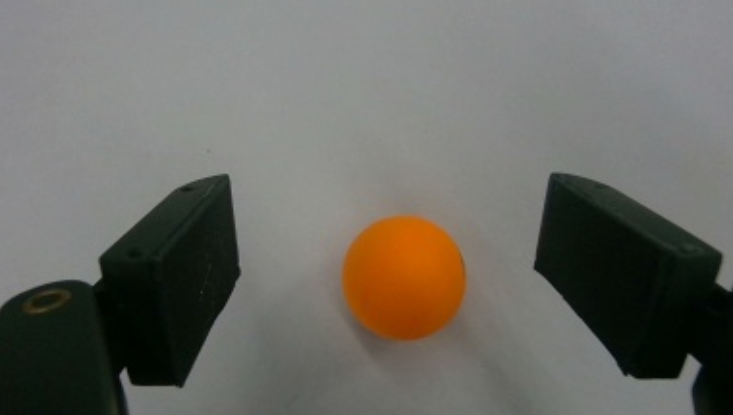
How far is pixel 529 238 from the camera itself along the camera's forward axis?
0.16 meters

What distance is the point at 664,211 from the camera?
15.7 centimetres

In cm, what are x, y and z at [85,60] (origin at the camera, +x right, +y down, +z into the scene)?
(-12.4, -6.5, 18.2)

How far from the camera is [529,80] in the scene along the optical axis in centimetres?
17.1

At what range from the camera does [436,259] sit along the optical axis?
124 millimetres

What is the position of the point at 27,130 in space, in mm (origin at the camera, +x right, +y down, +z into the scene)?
(-145, -33, 175)

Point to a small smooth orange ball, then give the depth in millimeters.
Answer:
(404, 276), 124 millimeters

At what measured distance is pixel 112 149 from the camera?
0.565 feet

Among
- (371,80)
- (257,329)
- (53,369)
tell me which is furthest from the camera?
(371,80)

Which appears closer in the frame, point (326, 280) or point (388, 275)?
point (388, 275)

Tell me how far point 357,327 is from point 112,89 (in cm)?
14.5

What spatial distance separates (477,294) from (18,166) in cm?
19.4

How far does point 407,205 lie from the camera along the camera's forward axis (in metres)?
0.16

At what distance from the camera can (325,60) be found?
177mm

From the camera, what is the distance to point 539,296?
0.501ft

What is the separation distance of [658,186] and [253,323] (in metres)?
0.16

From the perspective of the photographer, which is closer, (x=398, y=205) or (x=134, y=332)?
(x=134, y=332)

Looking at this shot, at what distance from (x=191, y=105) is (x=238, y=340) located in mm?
98
